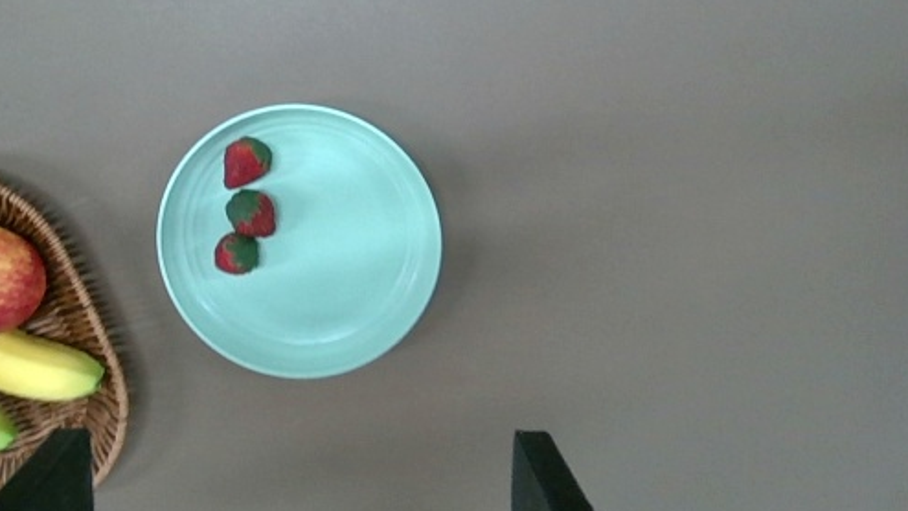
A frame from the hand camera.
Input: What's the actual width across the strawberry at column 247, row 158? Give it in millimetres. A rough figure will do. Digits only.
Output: 31
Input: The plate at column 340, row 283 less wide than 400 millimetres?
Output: Yep.
